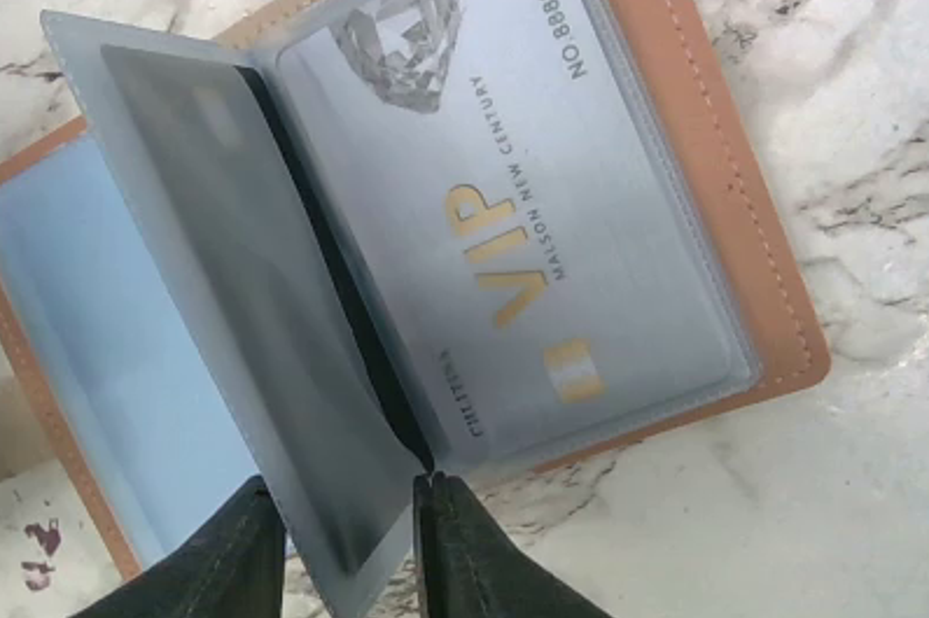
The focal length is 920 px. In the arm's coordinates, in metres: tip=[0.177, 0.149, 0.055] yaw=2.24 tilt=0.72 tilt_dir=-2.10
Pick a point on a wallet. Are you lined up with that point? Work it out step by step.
Wallet: at (439, 218)
Spot straight below the gripper: (356, 501)
Error right in the image ≈ 0.004 m
Error up in the image ≈ 0.045 m
Image right, in the arm's axes = (cos(yaw), sin(yaw)) = (cos(2.24), sin(2.24)) = (-0.620, 0.784)
Image up, in the arm's axes = (-sin(yaw), cos(yaw)) = (-0.784, -0.620)
Move = error right × image right + error up × image up = 0.004 × (-0.620, 0.784) + 0.045 × (-0.784, -0.620) = (-0.038, -0.025) m
New position = tip + move = (0.177, 0.149) + (-0.038, -0.025) = (0.139, 0.124) m
Distance to move = √((-0.038)² + (-0.025)²) = 0.045 m
Lined up (within 0.02 m)? 0.045 ≥ 0.02, so no
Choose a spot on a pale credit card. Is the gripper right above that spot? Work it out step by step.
Pale credit card: at (521, 234)
Spot straight below the gripper: (356, 501)
Error right in the image ≈ 0.019 m
Error up in the image ≈ 0.042 m
Image right, in the arm's axes = (cos(yaw), sin(yaw)) = (cos(2.24), sin(2.24)) = (-0.620, 0.784)
Image up, in the arm's axes = (-sin(yaw), cos(yaw)) = (-0.784, -0.620)
Move = error right × image right + error up × image up = 0.019 × (-0.620, 0.784) + 0.042 × (-0.784, -0.620) = (-0.045, -0.011) m
New position = tip + move = (0.177, 0.149) + (-0.045, -0.011) = (0.132, 0.138) m
Distance to move = √((-0.045)² + (-0.011)²) = 0.046 m
Lined up (within 0.02 m)? 0.046 ≥ 0.02, so no
